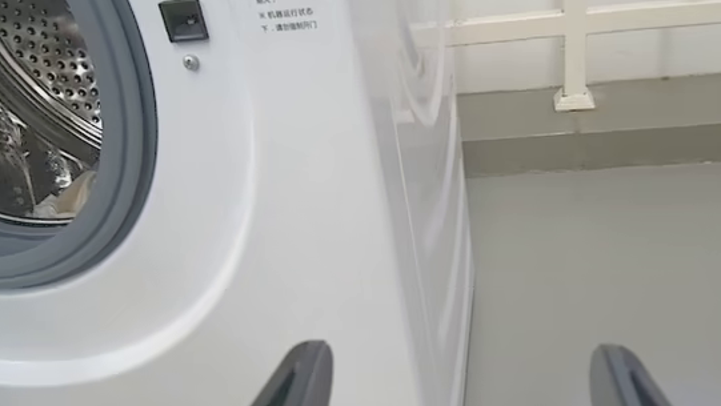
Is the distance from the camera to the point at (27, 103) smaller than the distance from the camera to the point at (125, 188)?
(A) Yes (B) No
B
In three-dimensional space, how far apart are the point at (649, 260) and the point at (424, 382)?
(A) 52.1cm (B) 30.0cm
A
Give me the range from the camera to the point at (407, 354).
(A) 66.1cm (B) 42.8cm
B
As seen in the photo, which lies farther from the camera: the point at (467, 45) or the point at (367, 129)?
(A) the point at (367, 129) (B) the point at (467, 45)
B
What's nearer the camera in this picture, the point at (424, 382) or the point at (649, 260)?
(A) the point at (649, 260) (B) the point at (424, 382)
B
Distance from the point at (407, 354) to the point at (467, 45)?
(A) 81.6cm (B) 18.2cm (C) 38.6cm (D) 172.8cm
A
